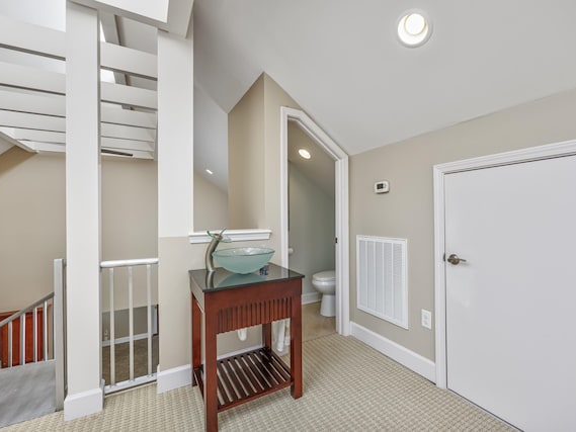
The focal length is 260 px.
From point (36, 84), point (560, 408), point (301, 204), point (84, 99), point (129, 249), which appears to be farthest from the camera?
point (129, 249)

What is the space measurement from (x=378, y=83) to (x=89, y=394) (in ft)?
8.70

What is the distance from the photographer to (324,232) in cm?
370

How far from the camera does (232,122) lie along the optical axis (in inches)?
115

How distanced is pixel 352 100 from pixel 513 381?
2020mm

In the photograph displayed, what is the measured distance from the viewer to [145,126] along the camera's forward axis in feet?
9.79

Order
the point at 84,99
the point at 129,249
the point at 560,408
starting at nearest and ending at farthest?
the point at 560,408 < the point at 84,99 < the point at 129,249

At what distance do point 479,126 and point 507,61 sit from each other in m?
0.36

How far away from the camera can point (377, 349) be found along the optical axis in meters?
2.21

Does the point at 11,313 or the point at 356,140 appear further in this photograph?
the point at 11,313

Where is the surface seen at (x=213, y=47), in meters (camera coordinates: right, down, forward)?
(-0.67, -1.53, 2.38)

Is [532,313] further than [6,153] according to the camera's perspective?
No

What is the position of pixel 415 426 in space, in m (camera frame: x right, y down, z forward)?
(0.70, 1.15, 1.38)

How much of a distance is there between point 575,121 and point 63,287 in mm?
2905

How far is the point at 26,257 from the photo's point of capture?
12.9ft

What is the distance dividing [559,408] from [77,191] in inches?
111

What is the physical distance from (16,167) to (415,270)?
520 centimetres

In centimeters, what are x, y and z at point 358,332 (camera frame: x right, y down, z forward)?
(68, 111, 244)

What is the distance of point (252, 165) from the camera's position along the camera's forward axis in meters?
2.37

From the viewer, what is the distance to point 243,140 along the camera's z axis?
8.53 ft

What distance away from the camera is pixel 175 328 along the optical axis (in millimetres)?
1815

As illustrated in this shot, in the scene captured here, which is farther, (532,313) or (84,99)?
(84,99)

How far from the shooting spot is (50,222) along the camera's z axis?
13.2 feet
